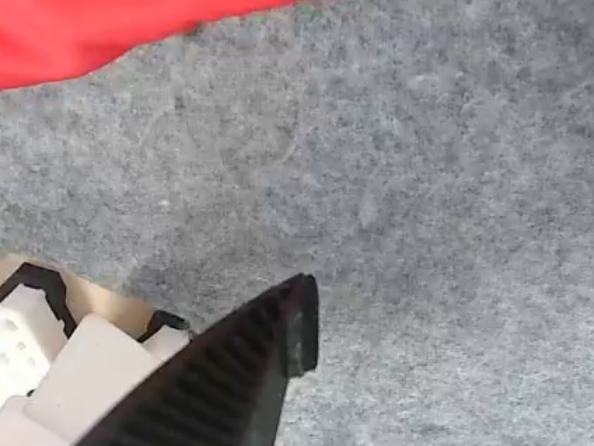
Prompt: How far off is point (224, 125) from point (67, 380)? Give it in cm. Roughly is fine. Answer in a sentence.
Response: As the crow flies, point (67, 380) to point (224, 125) is 10 centimeters.

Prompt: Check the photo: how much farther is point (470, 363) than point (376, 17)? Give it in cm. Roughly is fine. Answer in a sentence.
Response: The depth of point (470, 363) exceeds that of point (376, 17) by 6 centimeters.

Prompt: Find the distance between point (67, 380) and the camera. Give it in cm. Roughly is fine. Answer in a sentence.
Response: From the viewpoint of this photo, point (67, 380) is 22 centimeters away.

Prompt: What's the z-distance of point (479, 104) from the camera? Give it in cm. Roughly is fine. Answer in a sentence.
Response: In this image, the depth of point (479, 104) is roughly 19 centimeters.

